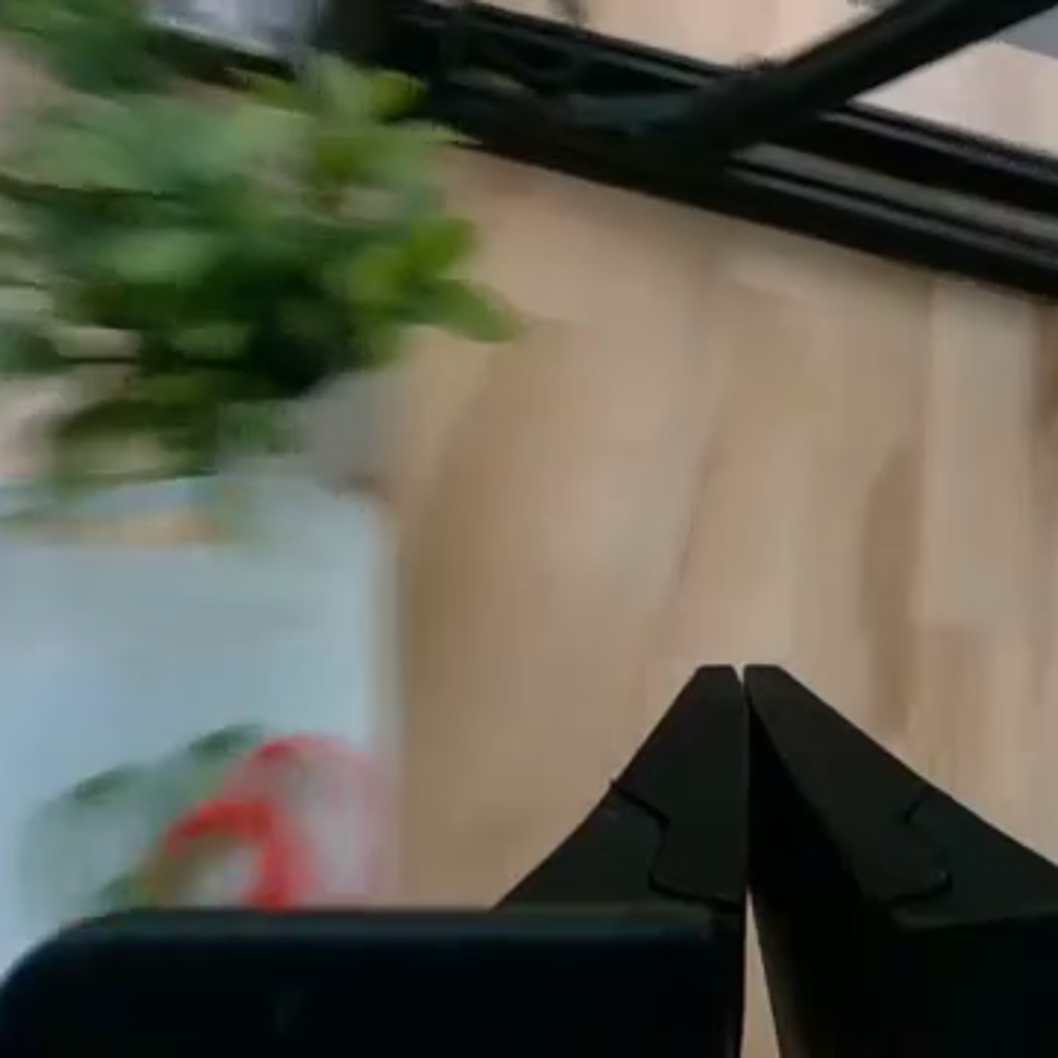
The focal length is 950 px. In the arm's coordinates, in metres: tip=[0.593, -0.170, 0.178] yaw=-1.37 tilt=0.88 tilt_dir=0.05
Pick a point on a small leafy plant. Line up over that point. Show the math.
Small leafy plant: pixel (210, 265)
Spot straight below the gripper: (577, 929)
Offset right in the image ≈ -0.098 m
Offset up in the image ≈ 0.119 m
Image right, in the arm's axes = (cos(yaw), sin(yaw)) = (cos(-1.37), sin(-1.37)) = (0.199, -0.980)
Image up, in the arm's axes = (-sin(yaw), cos(yaw)) = (0.980, 0.199)
Move = offset right · image right + offset up · image up = -0.098 · (0.199, -0.980) + 0.119 · (0.980, 0.199) = (0.097, 0.120) m
Goal = tip + move = (0.593, -0.170) + (0.097, 0.120) = (0.690, -0.050) m
Length of the move = √(0.097² + 0.120²) = 0.154 m
Already lined up (within 0.02 m)? 0.154 ≥ 0.02, so no
